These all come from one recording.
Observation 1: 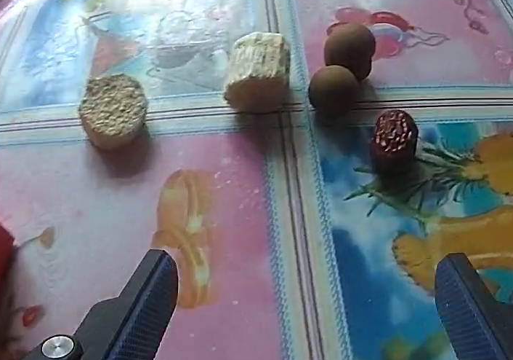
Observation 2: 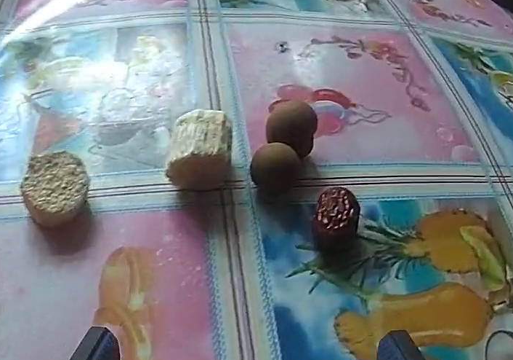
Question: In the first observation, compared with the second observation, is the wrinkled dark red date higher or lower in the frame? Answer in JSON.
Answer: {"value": "higher"}

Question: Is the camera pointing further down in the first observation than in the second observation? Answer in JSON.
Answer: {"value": "yes"}

